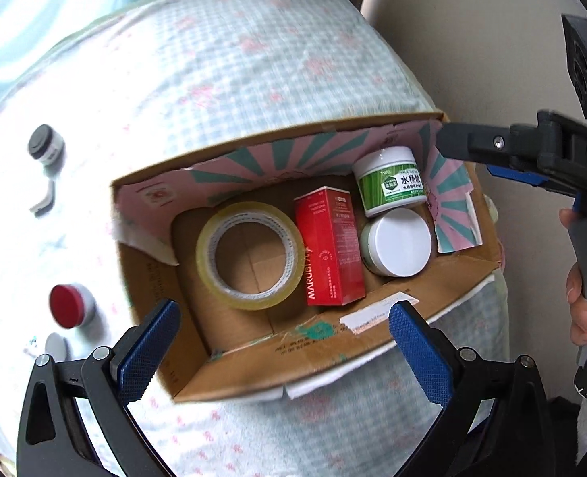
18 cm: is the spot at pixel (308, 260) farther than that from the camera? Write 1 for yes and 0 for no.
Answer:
1
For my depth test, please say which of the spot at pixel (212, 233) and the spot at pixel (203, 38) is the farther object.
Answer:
spot at pixel (203, 38)
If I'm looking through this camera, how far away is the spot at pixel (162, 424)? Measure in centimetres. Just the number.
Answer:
21.5
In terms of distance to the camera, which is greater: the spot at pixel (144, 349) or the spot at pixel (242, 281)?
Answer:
spot at pixel (242, 281)
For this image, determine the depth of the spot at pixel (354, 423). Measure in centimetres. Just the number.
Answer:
24.3
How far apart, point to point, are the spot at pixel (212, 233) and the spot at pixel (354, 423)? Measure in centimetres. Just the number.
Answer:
28.7
